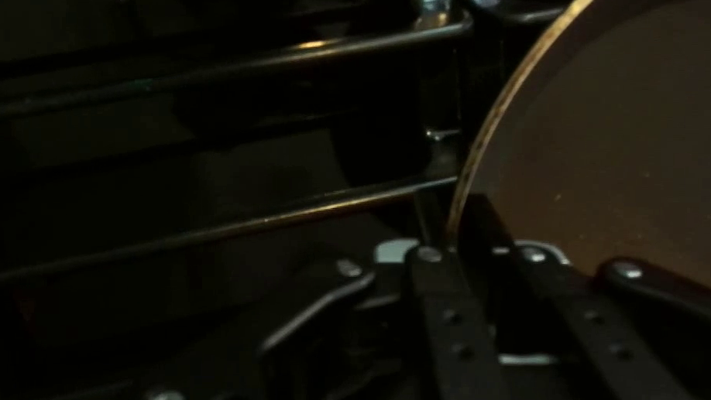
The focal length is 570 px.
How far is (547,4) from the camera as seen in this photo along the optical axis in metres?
0.180

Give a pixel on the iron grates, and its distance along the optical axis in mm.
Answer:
(307,52), 166 mm

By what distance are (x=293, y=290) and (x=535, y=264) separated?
5.3 cm

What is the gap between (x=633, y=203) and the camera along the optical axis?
0.665 feet

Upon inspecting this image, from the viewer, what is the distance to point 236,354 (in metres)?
0.095

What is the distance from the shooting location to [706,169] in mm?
204

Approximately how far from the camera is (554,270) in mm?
123

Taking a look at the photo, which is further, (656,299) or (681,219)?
(681,219)

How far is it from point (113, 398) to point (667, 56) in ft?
0.704

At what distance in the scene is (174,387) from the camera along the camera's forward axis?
3.45 inches

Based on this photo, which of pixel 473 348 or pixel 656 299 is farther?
pixel 656 299

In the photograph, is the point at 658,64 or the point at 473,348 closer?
the point at 473,348

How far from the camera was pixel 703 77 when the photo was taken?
0.188m

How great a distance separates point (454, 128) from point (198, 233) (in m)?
0.100

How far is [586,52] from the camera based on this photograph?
0.174 metres

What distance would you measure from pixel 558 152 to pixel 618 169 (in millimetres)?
25

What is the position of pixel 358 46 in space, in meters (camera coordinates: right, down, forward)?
(0.001, -0.046, 0.169)

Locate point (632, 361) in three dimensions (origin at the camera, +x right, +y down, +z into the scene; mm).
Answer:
(42, 24, 88)
